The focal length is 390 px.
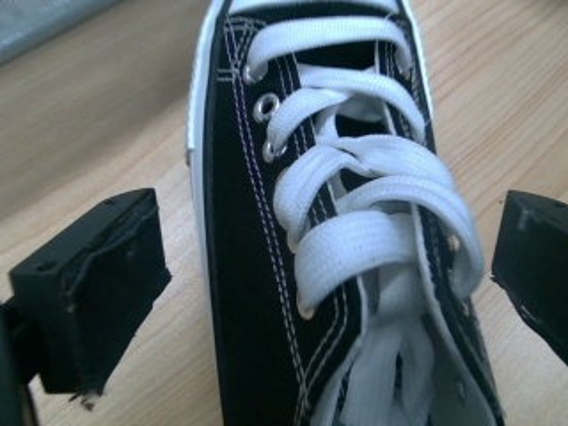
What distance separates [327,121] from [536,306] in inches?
2.64

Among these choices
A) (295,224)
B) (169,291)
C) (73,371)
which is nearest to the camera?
(73,371)

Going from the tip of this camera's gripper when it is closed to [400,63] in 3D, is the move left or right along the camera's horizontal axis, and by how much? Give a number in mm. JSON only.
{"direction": "right", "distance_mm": 25}

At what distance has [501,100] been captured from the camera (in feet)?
0.57

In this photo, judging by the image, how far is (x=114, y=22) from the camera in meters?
0.18

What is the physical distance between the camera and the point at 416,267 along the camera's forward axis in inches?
3.03

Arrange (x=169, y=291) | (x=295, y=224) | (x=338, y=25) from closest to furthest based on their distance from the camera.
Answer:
(x=295, y=224)
(x=338, y=25)
(x=169, y=291)

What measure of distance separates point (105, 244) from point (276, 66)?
75 millimetres

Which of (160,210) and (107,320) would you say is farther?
(160,210)

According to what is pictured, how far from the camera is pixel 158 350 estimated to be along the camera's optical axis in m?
0.14

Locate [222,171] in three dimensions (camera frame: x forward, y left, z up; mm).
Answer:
(117, 18, 12)

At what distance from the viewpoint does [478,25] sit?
0.605ft

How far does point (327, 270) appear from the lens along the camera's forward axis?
74mm

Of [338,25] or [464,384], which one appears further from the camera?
[338,25]

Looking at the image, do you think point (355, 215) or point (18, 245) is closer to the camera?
point (355, 215)

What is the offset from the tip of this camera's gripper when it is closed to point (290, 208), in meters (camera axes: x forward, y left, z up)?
(-0.020, 0.009, -0.004)

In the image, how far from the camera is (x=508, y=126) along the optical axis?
0.17 meters

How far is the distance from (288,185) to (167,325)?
0.09 metres

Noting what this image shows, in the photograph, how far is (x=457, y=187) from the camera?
16.2 cm

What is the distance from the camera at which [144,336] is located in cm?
14.4

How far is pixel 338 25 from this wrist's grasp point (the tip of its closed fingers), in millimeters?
53

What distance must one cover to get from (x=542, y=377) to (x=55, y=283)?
167 millimetres

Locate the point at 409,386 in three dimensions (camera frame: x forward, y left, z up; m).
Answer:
(0.081, -0.027, -0.037)

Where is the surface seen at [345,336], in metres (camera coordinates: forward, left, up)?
(0.075, -0.012, -0.024)

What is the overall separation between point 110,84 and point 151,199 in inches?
4.09

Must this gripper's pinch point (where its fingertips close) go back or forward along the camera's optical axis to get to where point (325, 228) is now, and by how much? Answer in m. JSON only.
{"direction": "back", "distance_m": 0.030}
